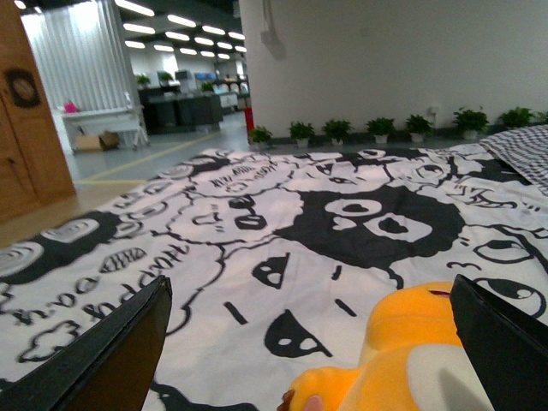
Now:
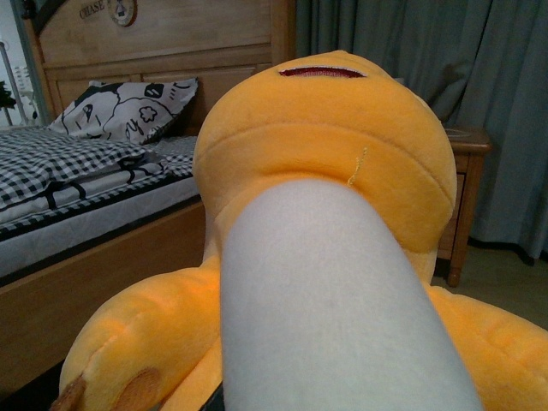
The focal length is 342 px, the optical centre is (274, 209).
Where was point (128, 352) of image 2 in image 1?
moved
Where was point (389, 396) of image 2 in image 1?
out of view
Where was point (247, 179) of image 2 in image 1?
moved
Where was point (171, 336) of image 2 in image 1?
moved
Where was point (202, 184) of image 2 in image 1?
moved
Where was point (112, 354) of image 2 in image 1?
moved
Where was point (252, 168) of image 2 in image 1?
moved
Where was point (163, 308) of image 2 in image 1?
moved
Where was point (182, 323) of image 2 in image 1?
moved
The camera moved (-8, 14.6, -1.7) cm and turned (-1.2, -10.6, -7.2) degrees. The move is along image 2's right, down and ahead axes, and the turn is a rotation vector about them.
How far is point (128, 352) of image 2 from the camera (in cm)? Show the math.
In image 1: it moved, so can't triangulate
Depth by eye ≈ 7.7 cm
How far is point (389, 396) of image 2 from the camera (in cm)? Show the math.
In image 1: out of view, so can't triangulate
Depth by eye ≈ 5.1 cm
